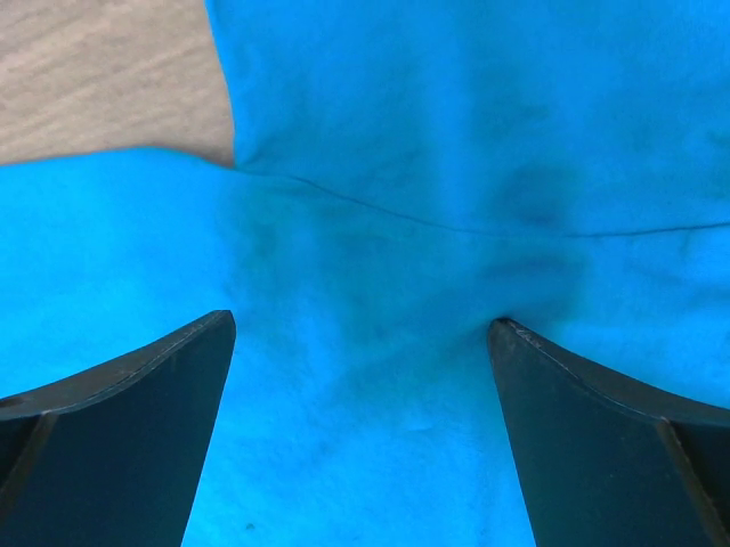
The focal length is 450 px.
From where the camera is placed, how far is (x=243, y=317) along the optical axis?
170 millimetres

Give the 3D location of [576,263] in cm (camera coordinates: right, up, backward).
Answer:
(6.4, 0.3, -13.7)

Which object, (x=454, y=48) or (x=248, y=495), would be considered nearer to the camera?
(x=454, y=48)

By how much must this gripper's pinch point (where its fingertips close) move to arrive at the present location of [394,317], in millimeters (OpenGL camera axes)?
(12, 3, -6)

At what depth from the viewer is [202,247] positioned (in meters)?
0.17

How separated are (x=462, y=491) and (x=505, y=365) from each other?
65 millimetres

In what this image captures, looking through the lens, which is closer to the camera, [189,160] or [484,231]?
[484,231]

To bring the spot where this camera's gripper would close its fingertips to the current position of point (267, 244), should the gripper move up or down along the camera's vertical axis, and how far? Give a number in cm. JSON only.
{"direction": "up", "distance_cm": 2.8}

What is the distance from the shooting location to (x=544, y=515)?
103mm

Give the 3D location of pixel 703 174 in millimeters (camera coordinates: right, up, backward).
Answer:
(93, 27, -121)

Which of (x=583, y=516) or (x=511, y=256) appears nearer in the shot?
(x=583, y=516)

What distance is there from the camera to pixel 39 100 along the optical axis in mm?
172

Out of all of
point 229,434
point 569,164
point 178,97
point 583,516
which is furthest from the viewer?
point 229,434

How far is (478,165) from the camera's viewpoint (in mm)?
136

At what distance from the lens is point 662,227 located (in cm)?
12.8

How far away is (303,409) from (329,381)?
17mm

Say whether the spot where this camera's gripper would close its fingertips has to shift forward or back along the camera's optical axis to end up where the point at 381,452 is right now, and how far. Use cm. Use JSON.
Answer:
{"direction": "forward", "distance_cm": 2.1}

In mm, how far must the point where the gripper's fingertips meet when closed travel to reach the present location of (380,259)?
24

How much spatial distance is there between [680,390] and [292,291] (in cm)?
13.1

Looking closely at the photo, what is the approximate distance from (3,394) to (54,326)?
2.20 inches

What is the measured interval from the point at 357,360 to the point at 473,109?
9.3 centimetres

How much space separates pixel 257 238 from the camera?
16.1cm

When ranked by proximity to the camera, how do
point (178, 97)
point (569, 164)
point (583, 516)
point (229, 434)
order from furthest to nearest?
point (229, 434), point (178, 97), point (569, 164), point (583, 516)

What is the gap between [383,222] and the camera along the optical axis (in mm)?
149

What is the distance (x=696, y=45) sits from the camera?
0.376 ft

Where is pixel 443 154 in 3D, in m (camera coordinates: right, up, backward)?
(0.024, 0.037, -0.138)

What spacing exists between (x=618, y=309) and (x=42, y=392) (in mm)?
148
